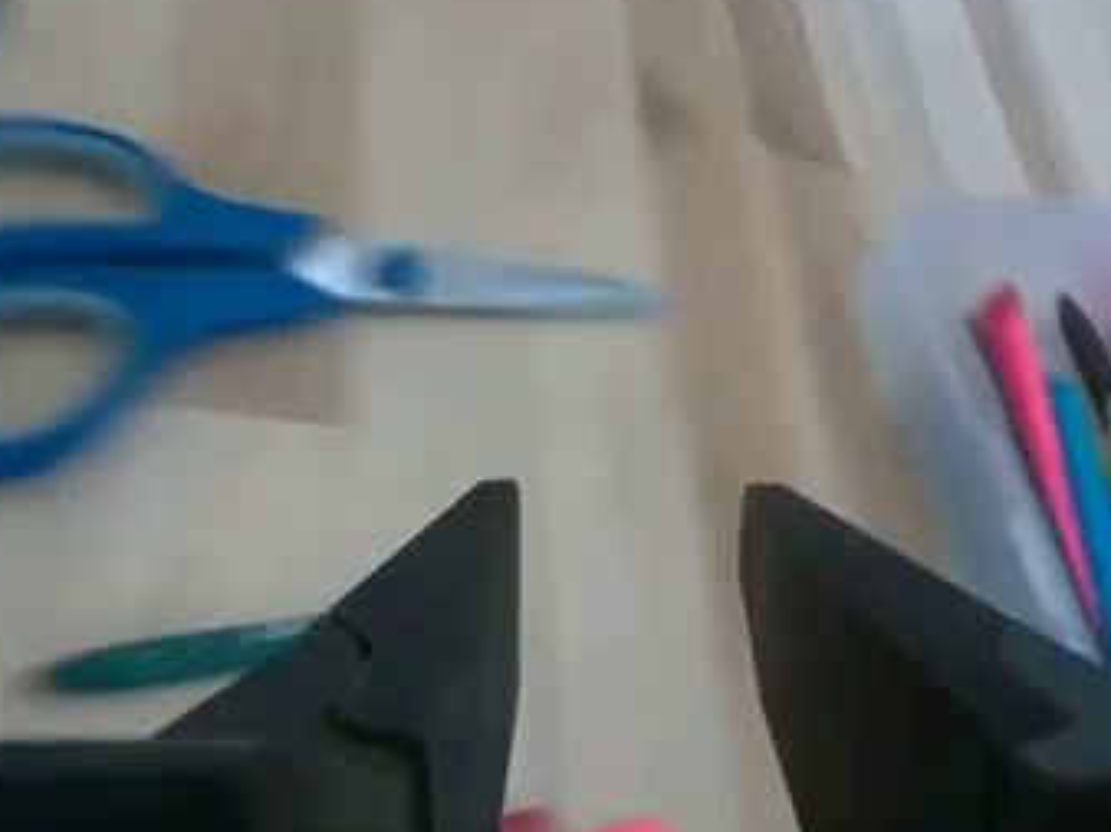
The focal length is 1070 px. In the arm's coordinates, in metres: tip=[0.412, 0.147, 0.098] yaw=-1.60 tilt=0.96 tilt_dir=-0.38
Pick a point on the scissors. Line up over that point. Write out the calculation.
Scissors: pixel (182, 277)
Going straight down, the gripper lands at: (315, 712)
Offset right in the picture ≈ -0.038 m
Offset up in the picture ≈ 0.080 m
Picture right, in the arm's axes = (cos(yaw), sin(yaw)) = (cos(-1.60), sin(-1.60)) = (-0.029, -1.000)
Picture up, in the arm's axes = (-sin(yaw), cos(yaw)) = (1.000, -0.029)
Move = offset right * picture right + offset up * picture up = -0.038 * (-0.029, -1.000) + 0.080 * (1.000, -0.029) = (0.081, 0.036) m
New position = tip + move = (0.412, 0.147) + (0.081, 0.036) = (0.493, 0.183) m
Distance to move = sqrt(0.081^2 + 0.036^2) = 0.089 m
Already lined up (within 0.02 m)? 0.089 >= 0.02, so no
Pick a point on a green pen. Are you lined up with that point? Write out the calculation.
Green pen: pixel (182, 659)
Going straight down, the gripper lands at: (315, 712)
Offset right in the picture ≈ -0.026 m
Offset up in the picture ≈ 0.005 m
Picture right, in the arm's axes = (cos(yaw), sin(yaw)) = (cos(-1.60), sin(-1.60)) = (-0.029, -1.000)
Picture up, in the arm's axes = (-sin(yaw), cos(yaw)) = (1.000, -0.029)
Move = offset right * picture right + offset up * picture up = -0.026 * (-0.029, -1.000) + 0.005 * (1.000, -0.029) = (0.006, 0.026) m
New position = tip + move = (0.412, 0.147) + (0.006, 0.026) = (0.418, 0.173) m
Distance to move = sqrt(0.006^2 + 0.026^2) = 0.027 m
Lined up (within 0.02 m)? 0.027 >= 0.02, so no
